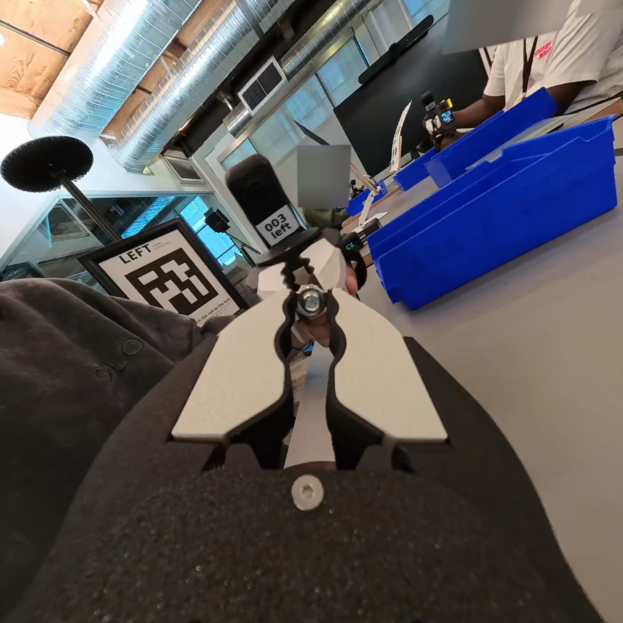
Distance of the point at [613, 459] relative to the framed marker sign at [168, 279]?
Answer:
731 millimeters
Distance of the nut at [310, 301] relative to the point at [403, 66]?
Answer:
4278 millimeters
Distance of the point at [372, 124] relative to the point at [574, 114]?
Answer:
3364 millimeters
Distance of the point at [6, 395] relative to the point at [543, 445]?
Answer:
443 millimeters
